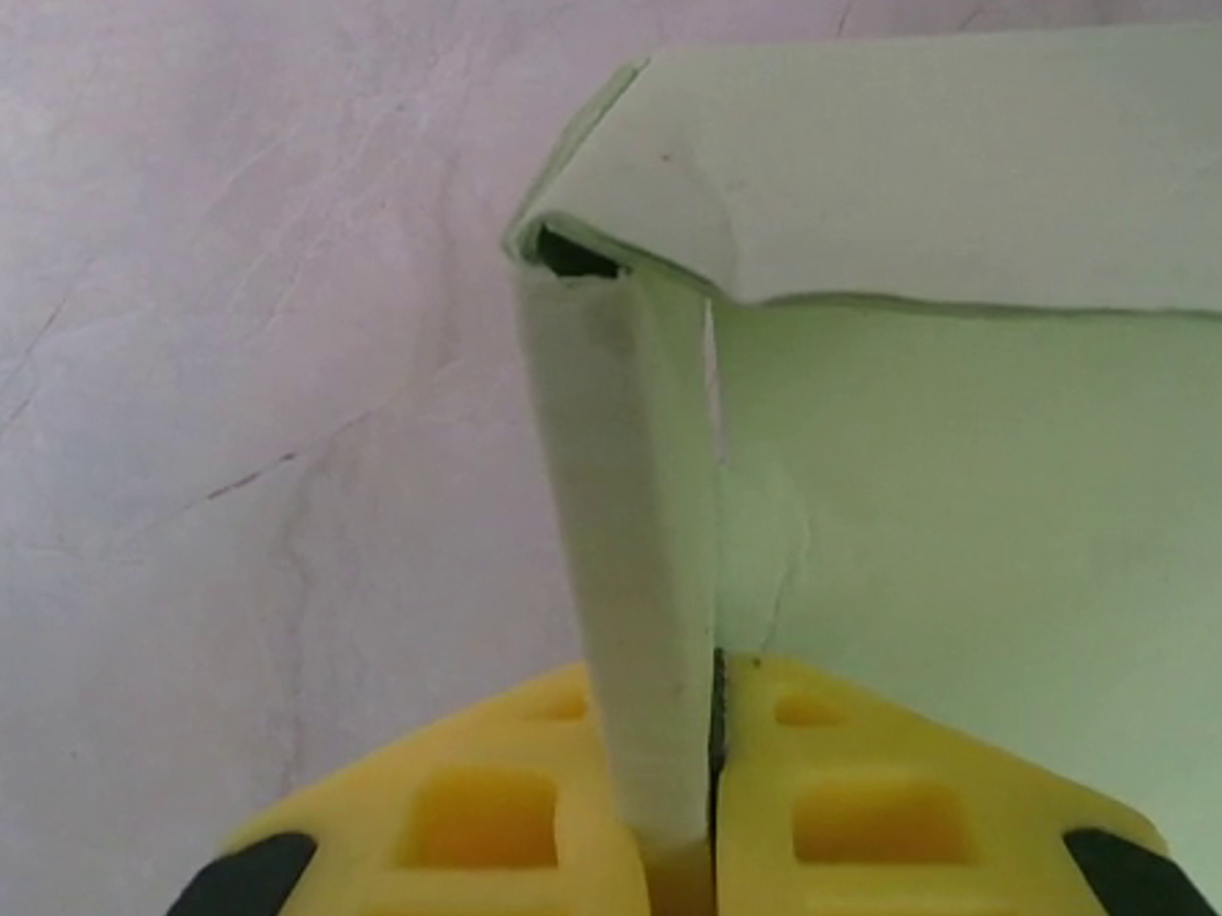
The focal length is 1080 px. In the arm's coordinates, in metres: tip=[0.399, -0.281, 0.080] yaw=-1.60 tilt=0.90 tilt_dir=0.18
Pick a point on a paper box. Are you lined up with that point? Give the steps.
Paper box: at (1086, 389)
Going straight down, the gripper lands at: (799, 741)
Gap right in the image: about 0.038 m
Gap up in the image: about 0.031 m
Image right, in the arm's axes = (cos(yaw), sin(yaw)) = (cos(-1.60), sin(-1.60)) = (-0.029, -1.000)
Image up, in the arm's axes = (-sin(yaw), cos(yaw)) = (1.000, -0.029)
Move = gap right * image right + gap up * image up = 0.038 * (-0.029, -1.000) + 0.031 * (1.000, -0.029) = (0.030, -0.039) m
Goal = tip + move = (0.399, -0.281) + (0.030, -0.039) = (0.429, -0.320) m
Distance to move = sqrt(0.030^2 + (-0.039)^2) = 0.049 m
Lined up (within 0.02 m)? 0.049 >= 0.02, so no
